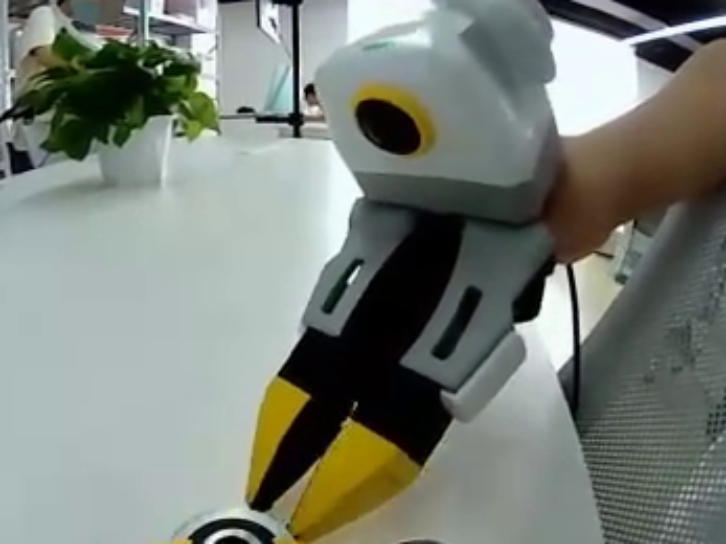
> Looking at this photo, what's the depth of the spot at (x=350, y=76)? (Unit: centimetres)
Approximately 12.2 cm.
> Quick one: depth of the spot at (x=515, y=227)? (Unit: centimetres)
It's roughly 14.5 cm from the lens.
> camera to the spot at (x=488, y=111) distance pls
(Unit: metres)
Looks like 0.112 m.
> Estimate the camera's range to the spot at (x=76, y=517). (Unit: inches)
4.7 in.
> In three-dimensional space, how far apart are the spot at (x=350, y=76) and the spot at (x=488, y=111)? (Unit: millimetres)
They're about 40 mm apart.
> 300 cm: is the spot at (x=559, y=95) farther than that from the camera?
Yes.
